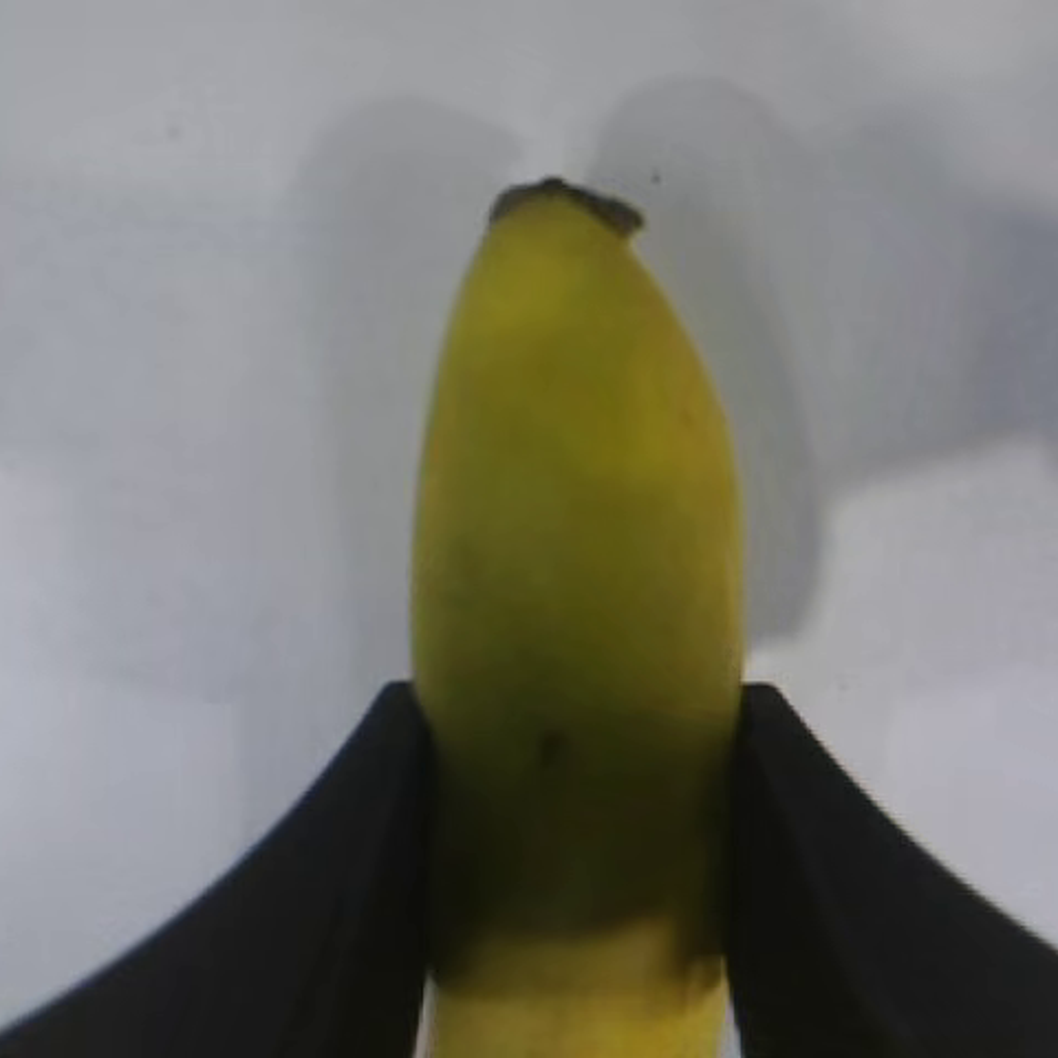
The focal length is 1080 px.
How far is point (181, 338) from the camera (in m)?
0.122
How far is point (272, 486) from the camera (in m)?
0.127
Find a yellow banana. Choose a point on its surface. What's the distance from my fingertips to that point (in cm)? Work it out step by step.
Where the fingertips would meet: pixel (573, 713), depth ≈ 12.1 cm
Yellow banana: pixel (576, 534), depth ≈ 8.8 cm
Ahead = object depth − fingertip depth = 8.8 − 12.1 = -3.3 cm
Right of the fingertips ≈ 0.1 cm
Down from the fingertips ≈ -2.2 cm
Distance = √(ahead² + right² + down²) = √((-3.3)² + 0.1² + (-2.2)²) = 4.0 cm
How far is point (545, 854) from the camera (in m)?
0.094
